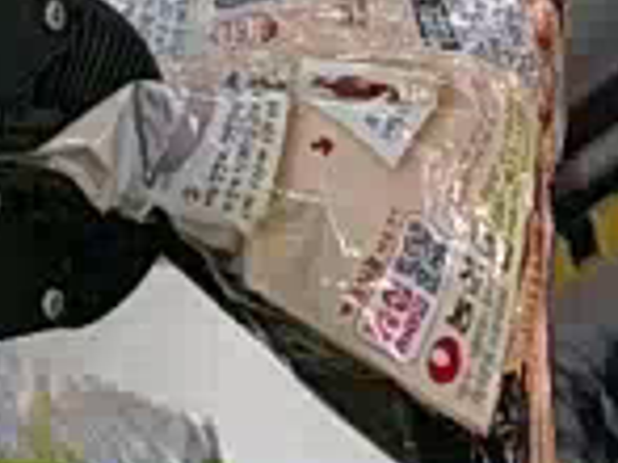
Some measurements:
<question>What is the true 3D distance from pixel [586, 237] to pixel [317, 456]?</question>
<answer>1.87 metres.</answer>
<question>What distance separates pixel [599, 296] from the camera?</question>
<answer>2.25 metres.</answer>
<question>Measure the straight-line distance from pixel [599, 225] to pixel [611, 267].</question>
<answer>0.12 metres.</answer>
<question>what depth is pixel [317, 456] at</question>
<answer>0.47 metres.</answer>
<question>What's the camera depth reading for pixel [237, 414]?</question>
<answer>0.45 metres.</answer>
<question>Let me know the depth of pixel [586, 237].</question>
<answer>2.21 metres.</answer>
